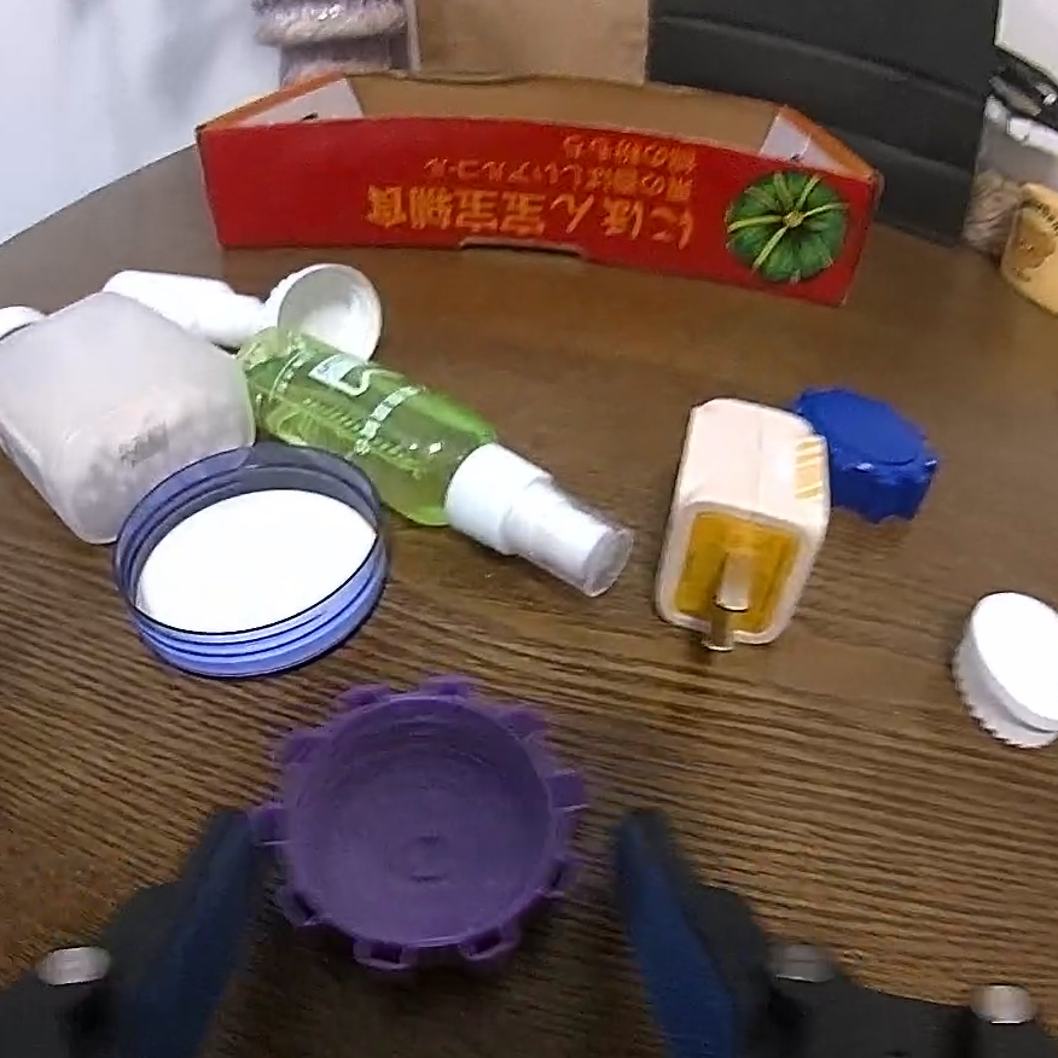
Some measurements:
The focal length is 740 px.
If you average the pixel positions of the white cap at (505, 505) and the blue cap at (881, 455), is the result to the left or right of the blue cap at (881, 455)? -> Left.
From the camera's view, which of right or left makes the statement 'the blue cap at (881, 455) lies to the ___ of the white cap at (505, 505)' untrue? -> Left.
